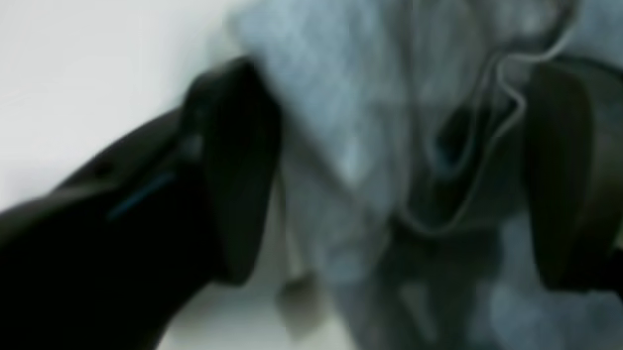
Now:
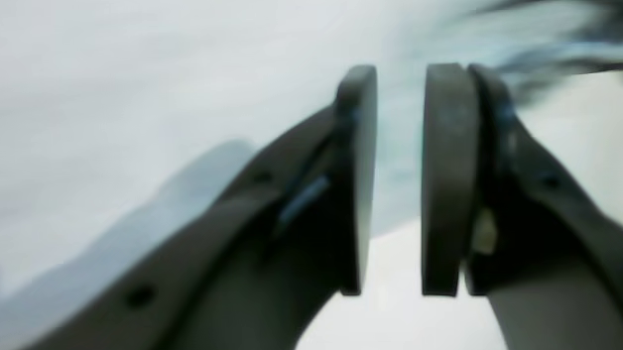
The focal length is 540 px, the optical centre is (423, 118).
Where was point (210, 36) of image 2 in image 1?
out of view
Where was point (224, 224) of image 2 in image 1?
on the gripper
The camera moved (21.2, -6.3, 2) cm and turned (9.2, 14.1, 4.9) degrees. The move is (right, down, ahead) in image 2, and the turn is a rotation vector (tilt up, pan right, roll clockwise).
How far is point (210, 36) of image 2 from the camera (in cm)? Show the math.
Match in image 1: out of view, so can't triangulate
Depth ≈ 18.5 cm
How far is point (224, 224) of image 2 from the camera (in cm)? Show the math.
Match in image 1: it moves with the camera, so can't triangulate
Depth ≈ 7.3 cm
